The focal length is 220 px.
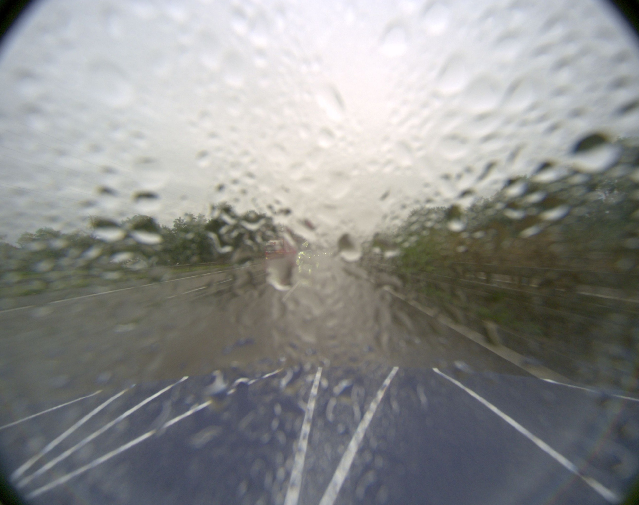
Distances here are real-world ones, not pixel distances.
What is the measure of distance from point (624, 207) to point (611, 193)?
155 inches

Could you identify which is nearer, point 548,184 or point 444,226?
point 548,184

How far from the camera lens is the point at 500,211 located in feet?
122

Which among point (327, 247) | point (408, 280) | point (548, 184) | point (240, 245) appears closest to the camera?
point (327, 247)

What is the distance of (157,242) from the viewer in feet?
128

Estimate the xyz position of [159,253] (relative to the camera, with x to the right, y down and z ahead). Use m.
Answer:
(-27.69, -0.29, 38.61)

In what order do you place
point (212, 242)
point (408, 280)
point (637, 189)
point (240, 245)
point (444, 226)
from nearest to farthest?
point (408, 280)
point (637, 189)
point (212, 242)
point (444, 226)
point (240, 245)

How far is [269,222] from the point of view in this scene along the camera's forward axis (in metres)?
73.4

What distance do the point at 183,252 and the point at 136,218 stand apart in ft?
105

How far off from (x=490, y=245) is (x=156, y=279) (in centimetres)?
2009

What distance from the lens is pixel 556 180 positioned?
1188 inches

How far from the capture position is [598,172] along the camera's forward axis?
24210 mm

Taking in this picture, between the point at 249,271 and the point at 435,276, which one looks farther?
the point at 249,271

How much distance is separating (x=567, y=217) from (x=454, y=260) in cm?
3403

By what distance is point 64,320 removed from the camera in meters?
6.15

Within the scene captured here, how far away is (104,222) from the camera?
32.8 metres

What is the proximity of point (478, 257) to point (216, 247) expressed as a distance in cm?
5589

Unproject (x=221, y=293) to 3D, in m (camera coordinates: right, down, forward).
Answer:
(-4.24, 1.65, 9.62)

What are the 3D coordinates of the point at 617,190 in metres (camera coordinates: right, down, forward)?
(33.86, -7.28, 25.59)

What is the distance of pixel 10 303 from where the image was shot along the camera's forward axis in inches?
362

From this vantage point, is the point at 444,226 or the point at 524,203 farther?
the point at 444,226

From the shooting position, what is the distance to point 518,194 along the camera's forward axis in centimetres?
3405

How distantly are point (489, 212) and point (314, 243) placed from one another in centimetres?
4605
